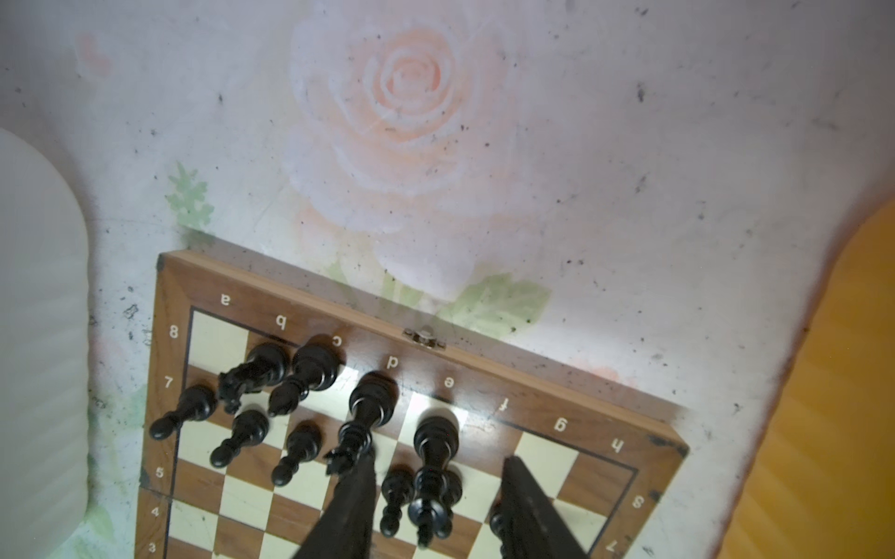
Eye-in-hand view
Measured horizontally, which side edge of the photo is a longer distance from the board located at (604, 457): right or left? Left
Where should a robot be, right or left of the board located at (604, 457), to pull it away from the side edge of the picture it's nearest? Left
